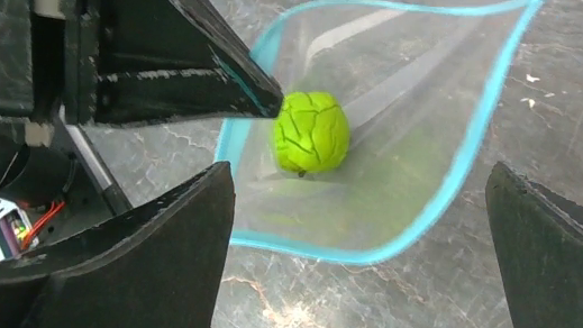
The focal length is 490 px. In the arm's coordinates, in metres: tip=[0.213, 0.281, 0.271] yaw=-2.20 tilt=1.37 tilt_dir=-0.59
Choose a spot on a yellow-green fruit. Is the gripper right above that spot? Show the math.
Yellow-green fruit: pixel (312, 131)
Spot straight below the gripper: (428, 290)
Error right in the picture ≈ -0.079 m
Error up in the picture ≈ 0.114 m
Picture right, in the arm's axes = (cos(yaw), sin(yaw)) = (cos(-2.20), sin(-2.20)) = (-0.589, -0.808)
Picture up, in the arm's axes = (-sin(yaw), cos(yaw)) = (0.808, -0.589)
Move = error right * picture right + error up * picture up = -0.079 * (-0.589, -0.808) + 0.114 * (0.808, -0.589) = (0.139, -0.003) m
Target = tip + move = (0.213, 0.281) + (0.139, -0.003) = (0.352, 0.278) m
Distance to move = sqrt(0.139^2 + (-0.003)^2) = 0.139 m
Lined up (within 0.02 m)? 0.139 >= 0.02, so no
